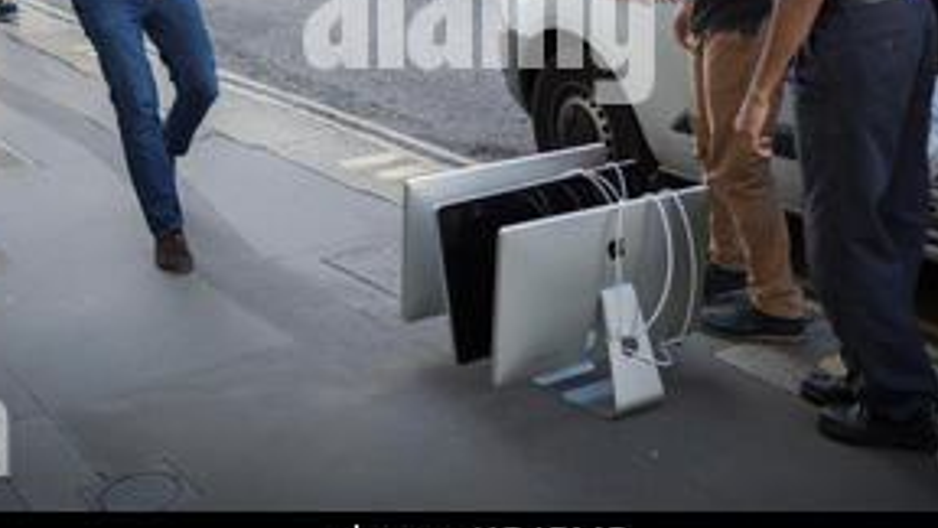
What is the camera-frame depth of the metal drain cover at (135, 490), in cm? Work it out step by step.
Opposite edges: (99, 490), (184, 490)
Real size across the line of sight ~ 22.0 cm
Apparent size = 184 - 99 = 85 px
Focal length ~ 1460 px
Distance from the camera = focal length * real size / apparent size = 1460 * 22.0 / 85 = 377.9 cm
